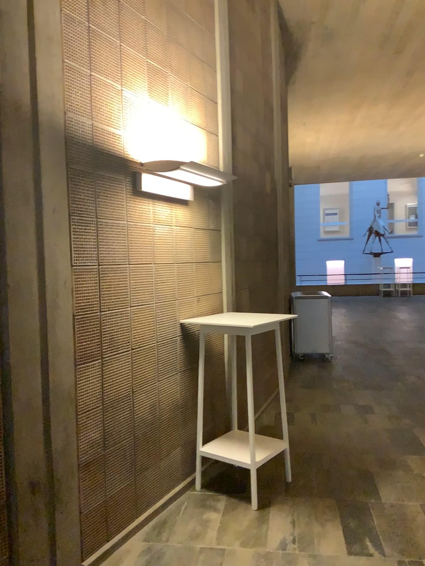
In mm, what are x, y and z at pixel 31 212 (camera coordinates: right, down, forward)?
(-809, -290, 2104)

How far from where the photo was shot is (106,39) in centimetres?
258

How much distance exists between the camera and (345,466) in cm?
351

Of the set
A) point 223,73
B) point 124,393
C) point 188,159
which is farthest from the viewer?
point 223,73

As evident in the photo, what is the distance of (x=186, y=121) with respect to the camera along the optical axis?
3377 mm

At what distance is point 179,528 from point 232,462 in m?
0.49

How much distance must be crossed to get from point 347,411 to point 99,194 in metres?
3.46

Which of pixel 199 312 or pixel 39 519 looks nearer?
pixel 39 519

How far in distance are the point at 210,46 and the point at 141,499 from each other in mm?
3343

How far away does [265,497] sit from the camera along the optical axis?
3.08 m

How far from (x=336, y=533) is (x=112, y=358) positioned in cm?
162

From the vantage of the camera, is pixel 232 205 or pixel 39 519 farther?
pixel 232 205

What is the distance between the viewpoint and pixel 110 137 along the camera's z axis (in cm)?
262

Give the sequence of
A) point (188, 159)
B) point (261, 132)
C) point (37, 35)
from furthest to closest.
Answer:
1. point (261, 132)
2. point (188, 159)
3. point (37, 35)

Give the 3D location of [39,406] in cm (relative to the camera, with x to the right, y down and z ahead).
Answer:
(-79, 60, 215)

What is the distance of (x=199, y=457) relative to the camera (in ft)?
11.2

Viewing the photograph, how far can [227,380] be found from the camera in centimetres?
364

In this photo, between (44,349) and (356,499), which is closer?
(44,349)

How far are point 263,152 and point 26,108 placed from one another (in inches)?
123

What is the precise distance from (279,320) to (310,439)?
4.46 feet

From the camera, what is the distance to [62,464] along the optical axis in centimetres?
225

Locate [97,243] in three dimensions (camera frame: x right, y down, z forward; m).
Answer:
(-0.62, -0.18, 2.53)

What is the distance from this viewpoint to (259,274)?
15.1 ft
